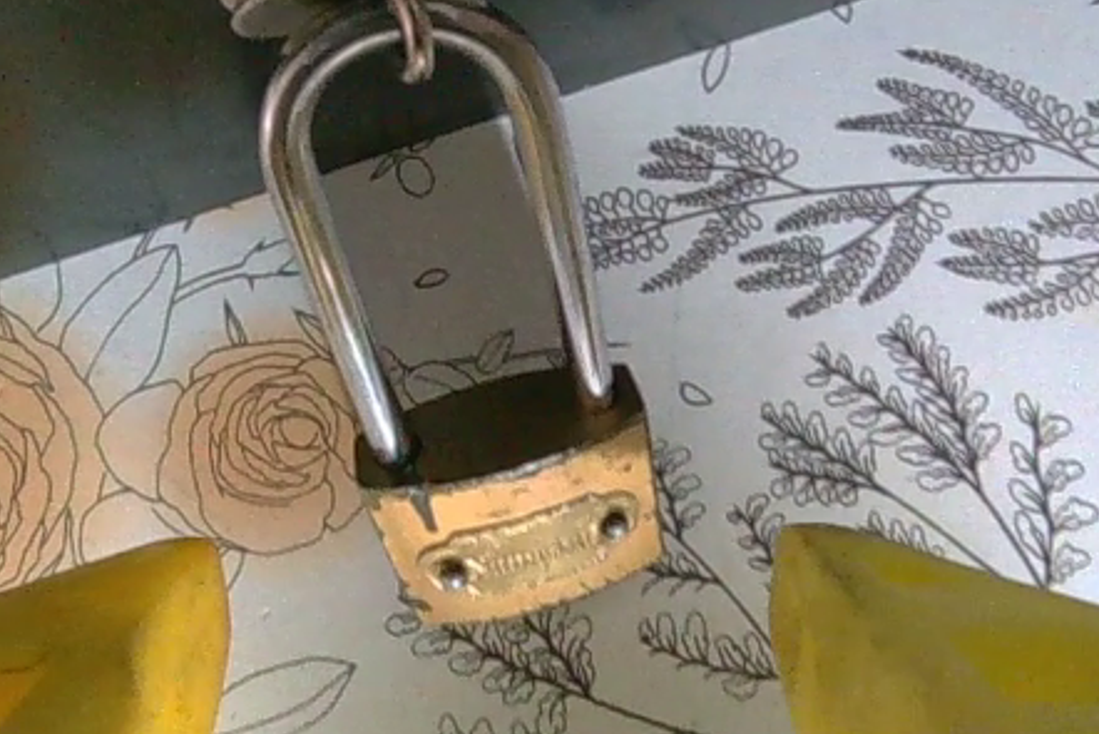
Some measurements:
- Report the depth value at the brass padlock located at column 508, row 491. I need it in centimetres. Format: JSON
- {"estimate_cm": 9.5}
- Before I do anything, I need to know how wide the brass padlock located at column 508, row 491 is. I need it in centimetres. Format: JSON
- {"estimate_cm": 2.4}
